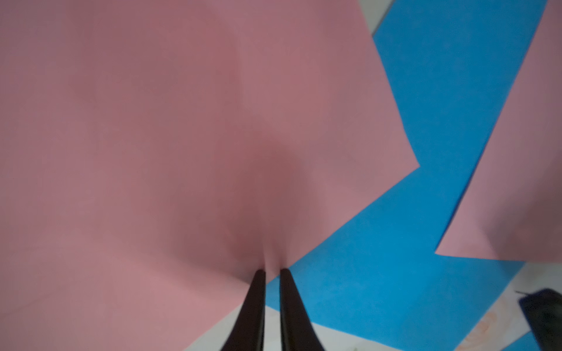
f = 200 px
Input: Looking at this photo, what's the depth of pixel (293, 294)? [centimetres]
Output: 7.6 cm
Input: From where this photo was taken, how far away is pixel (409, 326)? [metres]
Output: 0.133 m
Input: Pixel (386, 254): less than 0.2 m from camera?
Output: Yes
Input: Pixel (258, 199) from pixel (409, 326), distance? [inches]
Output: 5.4 in
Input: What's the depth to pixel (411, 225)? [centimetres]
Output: 10.7 cm
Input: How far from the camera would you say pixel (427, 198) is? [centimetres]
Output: 10.3 cm
